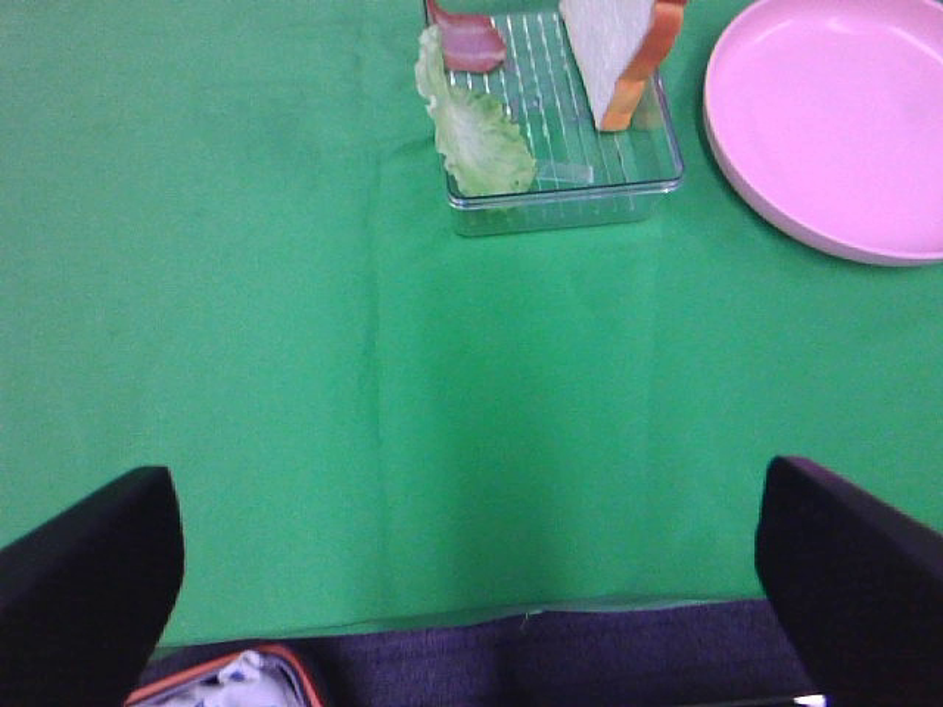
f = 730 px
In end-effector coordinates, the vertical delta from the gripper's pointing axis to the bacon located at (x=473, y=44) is 0.072 m up.
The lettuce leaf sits 0.347 m from the gripper's fingertips.
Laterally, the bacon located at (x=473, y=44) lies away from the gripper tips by 0.009 m to the right.
